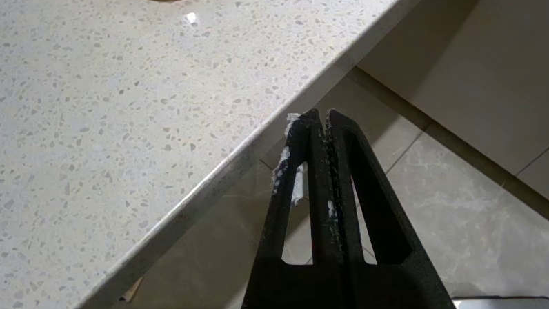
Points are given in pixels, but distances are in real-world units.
Question: what is distance between the spot at (166, 10) and the spot at (94, 274)
Answer: 18.8 cm

Question: Check: the spot at (513, 252) nearer than 200 cm to camera? True or false?
Answer: True

Question: Would you say the spot at (238, 284) lies more than 200 cm from where the camera is? True or false?
Answer: False

Question: What's the camera's distance to the spot at (166, 10)?
Answer: 32.2 cm

Question: Between the spot at (520, 150) and the spot at (94, 274), which is at greater depth?
Answer: The spot at (520, 150)

Question: Straight-line distance, the spot at (117, 28) to the spot at (238, 284)?
Answer: 84.3 cm

Question: how far between the spot at (520, 150) and the spot at (25, 107)
Answer: 96.5 cm

